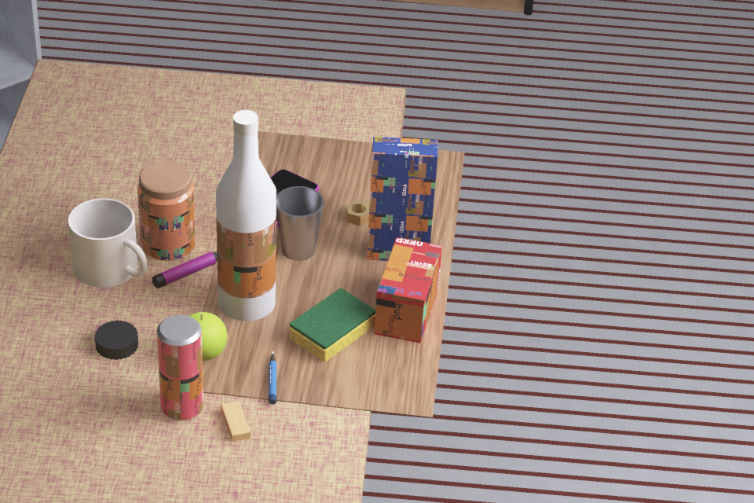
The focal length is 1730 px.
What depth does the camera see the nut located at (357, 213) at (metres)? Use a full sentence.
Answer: From the viewpoint of this photo, the nut located at (357, 213) is 2.4 m away.
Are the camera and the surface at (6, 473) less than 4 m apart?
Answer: Yes.
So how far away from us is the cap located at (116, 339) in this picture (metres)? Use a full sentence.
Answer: The estimated depth of the cap located at (116, 339) from the camera is 2.2 m.
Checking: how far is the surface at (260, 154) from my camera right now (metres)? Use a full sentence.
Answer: Along the camera's viewing axis, the surface at (260, 154) is 2.5 m out.
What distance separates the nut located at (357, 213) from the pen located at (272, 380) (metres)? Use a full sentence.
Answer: The segment joining the nut located at (357, 213) and the pen located at (272, 380) has a length of 0.3 m.
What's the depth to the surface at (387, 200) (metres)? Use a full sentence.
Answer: In this image, the depth of the surface at (387, 200) is roughly 2.3 m.
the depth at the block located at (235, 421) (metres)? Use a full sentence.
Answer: The distance from the camera to the block located at (235, 421) comes out to 2.1 m.
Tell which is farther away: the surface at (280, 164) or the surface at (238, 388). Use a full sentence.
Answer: Out of the surface at (280, 164) and the surface at (238, 388), the one further from the camera is the surface at (280, 164).
